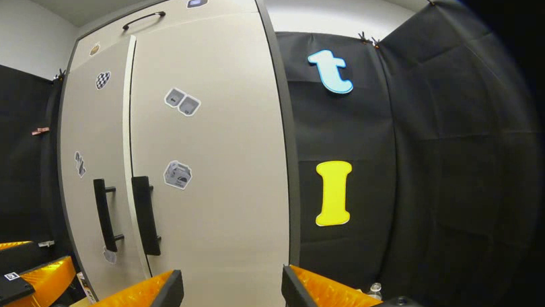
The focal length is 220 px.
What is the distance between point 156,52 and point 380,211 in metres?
1.10

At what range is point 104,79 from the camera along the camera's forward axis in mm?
327

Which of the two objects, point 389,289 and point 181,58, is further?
point 389,289

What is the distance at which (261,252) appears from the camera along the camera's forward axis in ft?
1.04

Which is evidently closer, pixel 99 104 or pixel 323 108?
pixel 99 104

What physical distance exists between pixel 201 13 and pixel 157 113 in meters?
0.27

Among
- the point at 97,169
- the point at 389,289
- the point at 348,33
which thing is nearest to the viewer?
the point at 97,169

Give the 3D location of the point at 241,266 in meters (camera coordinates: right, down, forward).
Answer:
(-0.044, 0.212, 0.313)

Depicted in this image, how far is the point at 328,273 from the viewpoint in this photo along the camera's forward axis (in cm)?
90.1

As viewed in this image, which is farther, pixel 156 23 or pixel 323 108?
pixel 323 108

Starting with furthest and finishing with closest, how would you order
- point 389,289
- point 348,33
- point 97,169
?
point 348,33, point 389,289, point 97,169

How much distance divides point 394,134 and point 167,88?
1.03 m

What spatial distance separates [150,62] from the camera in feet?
1.08

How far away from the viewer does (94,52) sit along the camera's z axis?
340mm

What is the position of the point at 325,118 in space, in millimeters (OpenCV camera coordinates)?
(244, -179, 957)

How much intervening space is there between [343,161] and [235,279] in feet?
2.52

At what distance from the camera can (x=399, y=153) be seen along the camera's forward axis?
3.069 ft

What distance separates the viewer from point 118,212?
305mm

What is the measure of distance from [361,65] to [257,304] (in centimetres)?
120.9

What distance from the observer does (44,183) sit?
2.080 ft

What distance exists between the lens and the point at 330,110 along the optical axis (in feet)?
3.16

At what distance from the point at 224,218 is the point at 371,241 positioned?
91.7cm

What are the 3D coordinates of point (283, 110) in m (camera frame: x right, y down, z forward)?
(0.019, -0.075, 0.332)
